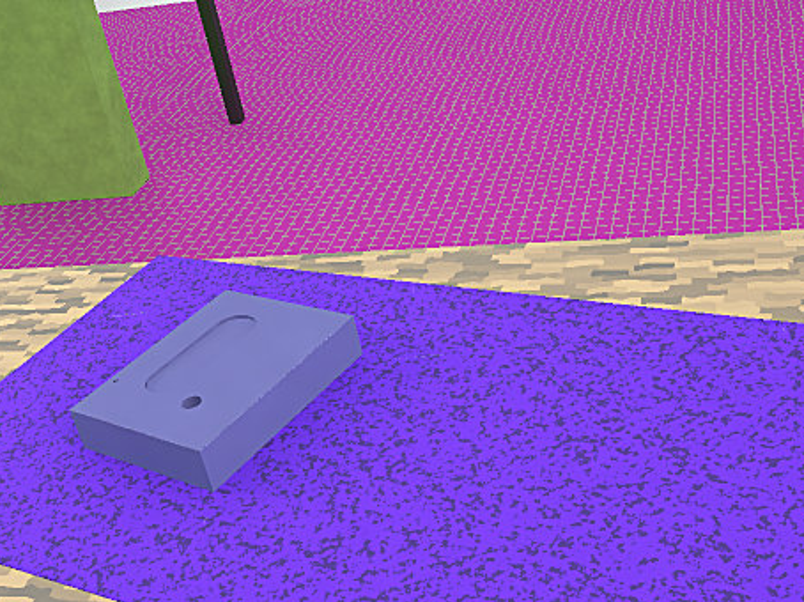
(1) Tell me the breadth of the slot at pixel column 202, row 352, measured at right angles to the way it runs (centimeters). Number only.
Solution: 4
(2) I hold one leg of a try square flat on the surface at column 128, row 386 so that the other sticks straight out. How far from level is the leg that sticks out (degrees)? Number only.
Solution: 90
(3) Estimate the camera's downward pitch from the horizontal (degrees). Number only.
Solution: 30
